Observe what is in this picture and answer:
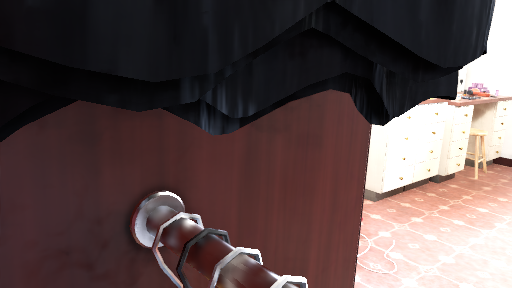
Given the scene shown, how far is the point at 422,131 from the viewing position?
138.27 inches

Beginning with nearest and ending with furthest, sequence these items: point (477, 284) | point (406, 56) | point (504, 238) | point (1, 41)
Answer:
point (1, 41) < point (406, 56) < point (477, 284) < point (504, 238)

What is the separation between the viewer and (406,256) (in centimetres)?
249.3

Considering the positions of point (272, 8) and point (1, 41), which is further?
point (272, 8)

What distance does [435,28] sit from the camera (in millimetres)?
237

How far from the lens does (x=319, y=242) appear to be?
474 millimetres

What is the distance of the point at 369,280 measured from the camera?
2212 mm

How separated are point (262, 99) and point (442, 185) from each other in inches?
160.17

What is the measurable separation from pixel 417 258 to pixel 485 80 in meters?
3.16

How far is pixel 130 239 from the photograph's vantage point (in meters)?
0.32

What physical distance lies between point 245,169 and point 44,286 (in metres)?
0.18

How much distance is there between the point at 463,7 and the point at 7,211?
0.987 ft

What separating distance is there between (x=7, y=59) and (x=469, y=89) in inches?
202.32

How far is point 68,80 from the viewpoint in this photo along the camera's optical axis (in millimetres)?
134

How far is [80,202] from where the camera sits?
0.28m

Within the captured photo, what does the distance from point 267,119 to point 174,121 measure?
0.317 feet

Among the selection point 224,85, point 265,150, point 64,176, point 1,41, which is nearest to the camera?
point 1,41

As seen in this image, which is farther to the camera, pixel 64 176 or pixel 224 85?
pixel 64 176

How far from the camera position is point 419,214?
3158 millimetres

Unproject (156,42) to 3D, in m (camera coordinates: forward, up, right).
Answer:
(0.126, 0.031, -0.030)

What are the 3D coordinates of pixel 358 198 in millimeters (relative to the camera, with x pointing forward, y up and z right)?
(508, -66, 125)

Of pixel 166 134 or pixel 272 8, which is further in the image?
pixel 166 134

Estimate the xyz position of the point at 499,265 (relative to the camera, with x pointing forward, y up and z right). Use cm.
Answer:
(243.6, -70.8, 142.0)
